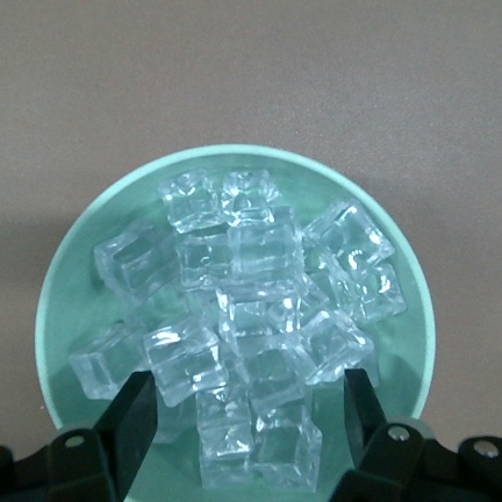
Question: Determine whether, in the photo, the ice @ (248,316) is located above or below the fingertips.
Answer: Above

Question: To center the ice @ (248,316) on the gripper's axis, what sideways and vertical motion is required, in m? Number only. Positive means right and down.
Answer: -0.001, -0.024

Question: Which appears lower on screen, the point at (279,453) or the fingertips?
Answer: The point at (279,453)

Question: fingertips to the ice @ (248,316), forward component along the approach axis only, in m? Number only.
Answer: 0.009

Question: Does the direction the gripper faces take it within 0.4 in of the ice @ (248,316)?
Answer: No

